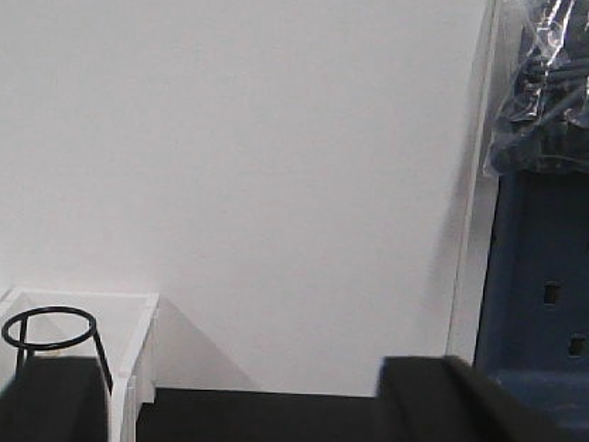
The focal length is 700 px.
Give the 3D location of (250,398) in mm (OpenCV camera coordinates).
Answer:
(-48, 194, 762)

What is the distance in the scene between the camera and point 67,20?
2.148ft

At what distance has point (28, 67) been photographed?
66.5cm

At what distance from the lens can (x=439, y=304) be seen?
2.487 ft

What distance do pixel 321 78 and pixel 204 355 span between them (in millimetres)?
322

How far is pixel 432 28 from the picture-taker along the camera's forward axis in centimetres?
68.0

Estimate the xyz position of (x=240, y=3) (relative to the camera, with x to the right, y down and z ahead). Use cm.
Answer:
(-5.1, -20.6, 66.1)

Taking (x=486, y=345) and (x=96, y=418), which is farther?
(x=486, y=345)

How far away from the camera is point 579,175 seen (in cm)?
69.2

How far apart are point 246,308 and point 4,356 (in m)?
0.248

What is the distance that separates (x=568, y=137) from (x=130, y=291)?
1.465ft

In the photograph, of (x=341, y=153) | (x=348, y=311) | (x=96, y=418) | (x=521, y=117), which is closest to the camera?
(x=96, y=418)

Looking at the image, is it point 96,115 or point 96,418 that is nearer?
point 96,418

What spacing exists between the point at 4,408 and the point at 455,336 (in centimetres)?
70.4

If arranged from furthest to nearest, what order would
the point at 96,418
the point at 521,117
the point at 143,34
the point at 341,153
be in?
the point at 341,153 → the point at 143,34 → the point at 521,117 → the point at 96,418

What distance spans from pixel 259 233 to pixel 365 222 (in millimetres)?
109

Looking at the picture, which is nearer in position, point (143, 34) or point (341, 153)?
point (143, 34)

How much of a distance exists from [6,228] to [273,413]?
0.339m

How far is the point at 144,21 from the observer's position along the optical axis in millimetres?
659

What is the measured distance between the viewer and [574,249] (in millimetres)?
714

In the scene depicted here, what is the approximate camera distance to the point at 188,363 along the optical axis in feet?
2.510

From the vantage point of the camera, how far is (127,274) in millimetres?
731

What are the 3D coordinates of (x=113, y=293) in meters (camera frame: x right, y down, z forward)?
(-0.193, 0.077, 0.736)
